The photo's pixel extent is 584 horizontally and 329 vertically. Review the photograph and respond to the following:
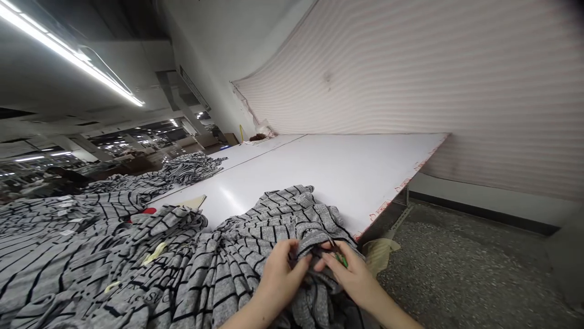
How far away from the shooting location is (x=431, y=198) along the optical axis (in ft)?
4.484

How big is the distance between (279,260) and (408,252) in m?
1.243

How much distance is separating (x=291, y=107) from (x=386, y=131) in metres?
1.043

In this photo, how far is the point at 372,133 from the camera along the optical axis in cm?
117.1

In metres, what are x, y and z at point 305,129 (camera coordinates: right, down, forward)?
(0.168, -0.549, 1.666)

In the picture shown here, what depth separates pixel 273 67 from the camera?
4.589ft

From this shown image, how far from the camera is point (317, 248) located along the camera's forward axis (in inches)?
13.14

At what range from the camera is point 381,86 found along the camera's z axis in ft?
2.846

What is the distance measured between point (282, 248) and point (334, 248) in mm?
103

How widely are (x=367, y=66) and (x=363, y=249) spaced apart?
5.036ft

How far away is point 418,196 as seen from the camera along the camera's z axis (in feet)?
4.582

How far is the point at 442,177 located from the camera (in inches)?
42.64

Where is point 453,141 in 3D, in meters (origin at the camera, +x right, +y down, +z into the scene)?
(1.049, -0.198, 0.917)

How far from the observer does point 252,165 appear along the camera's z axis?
1444 millimetres

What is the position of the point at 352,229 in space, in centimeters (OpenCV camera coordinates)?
(18.6, 26.1, 43.1)

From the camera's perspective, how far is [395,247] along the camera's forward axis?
0.973m

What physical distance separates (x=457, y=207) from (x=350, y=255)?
5.438ft
